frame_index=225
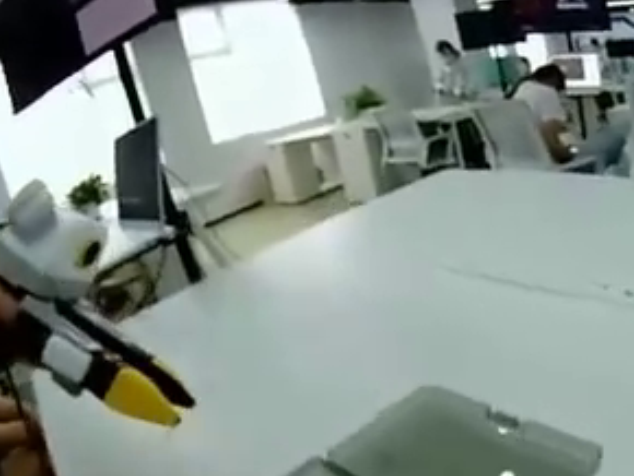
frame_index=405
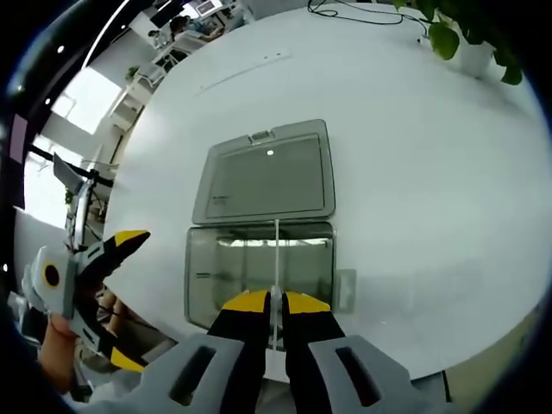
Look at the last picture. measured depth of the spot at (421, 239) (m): 0.14
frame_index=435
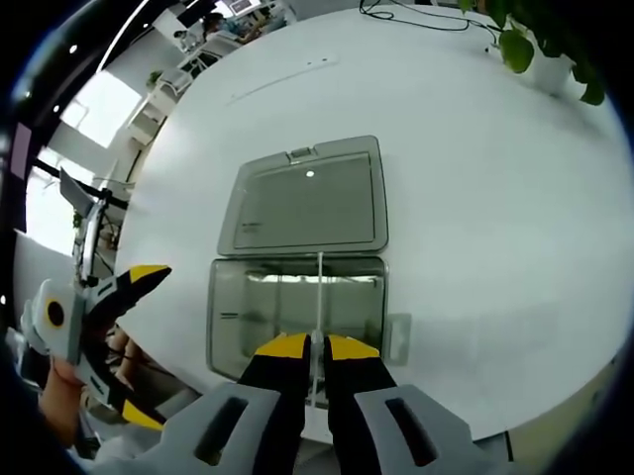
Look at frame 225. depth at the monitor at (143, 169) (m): 0.97
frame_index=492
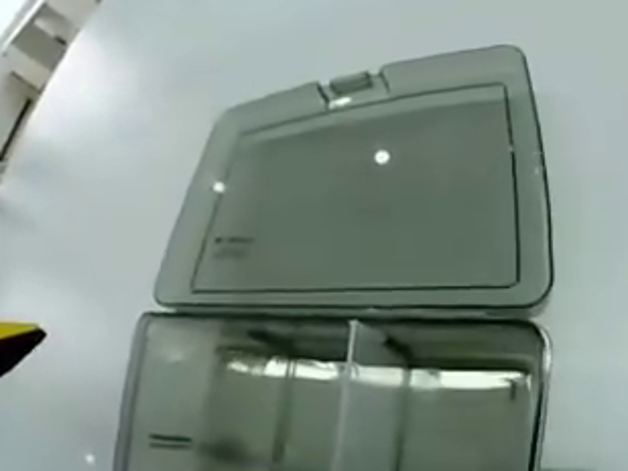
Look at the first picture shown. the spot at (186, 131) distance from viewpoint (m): 5.08
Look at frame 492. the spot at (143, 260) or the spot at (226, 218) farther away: spot at (143, 260)
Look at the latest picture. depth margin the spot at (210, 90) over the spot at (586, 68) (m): 0.15
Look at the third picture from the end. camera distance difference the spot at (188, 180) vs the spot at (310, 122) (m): 0.10
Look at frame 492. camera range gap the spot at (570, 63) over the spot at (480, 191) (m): 0.03
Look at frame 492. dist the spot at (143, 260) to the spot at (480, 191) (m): 0.22
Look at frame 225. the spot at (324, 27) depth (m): 5.91
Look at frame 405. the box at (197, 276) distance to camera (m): 0.19
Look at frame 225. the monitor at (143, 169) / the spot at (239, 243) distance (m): 3.28
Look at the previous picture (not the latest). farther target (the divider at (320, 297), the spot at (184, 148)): spot at (184, 148)
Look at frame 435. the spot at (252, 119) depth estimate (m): 0.31
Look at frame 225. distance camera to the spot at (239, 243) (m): 4.23
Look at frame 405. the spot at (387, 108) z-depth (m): 0.19
